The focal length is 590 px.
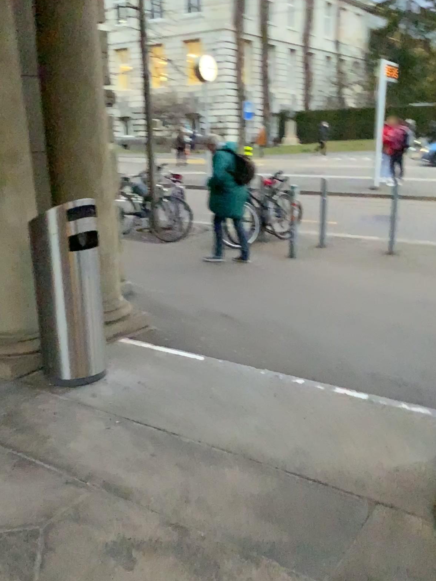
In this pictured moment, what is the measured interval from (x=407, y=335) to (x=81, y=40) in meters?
3.09

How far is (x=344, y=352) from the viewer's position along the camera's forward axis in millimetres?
4230

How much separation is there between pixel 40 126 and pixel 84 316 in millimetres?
1513

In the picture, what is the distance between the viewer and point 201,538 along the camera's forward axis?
2.04m

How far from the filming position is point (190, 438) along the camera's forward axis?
2.73m

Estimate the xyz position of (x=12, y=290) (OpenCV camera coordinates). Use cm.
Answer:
(-121, 0, 346)

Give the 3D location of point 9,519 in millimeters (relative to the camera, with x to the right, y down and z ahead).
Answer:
(-776, 853, 2161)

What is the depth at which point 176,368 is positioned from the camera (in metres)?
3.56

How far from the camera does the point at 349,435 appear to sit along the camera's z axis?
2.73m

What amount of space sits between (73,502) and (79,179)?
2.28 meters

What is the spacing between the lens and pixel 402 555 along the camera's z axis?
6.35ft

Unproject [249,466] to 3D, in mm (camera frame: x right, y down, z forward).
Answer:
(132, 747, 2490)

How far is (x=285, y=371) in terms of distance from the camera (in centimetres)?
392

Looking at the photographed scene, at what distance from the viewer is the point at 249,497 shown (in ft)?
7.46

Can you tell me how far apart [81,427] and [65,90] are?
7.03ft

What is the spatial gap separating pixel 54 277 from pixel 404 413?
6.49ft

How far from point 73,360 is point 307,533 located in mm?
1793

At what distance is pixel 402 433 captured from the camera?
9.05 feet
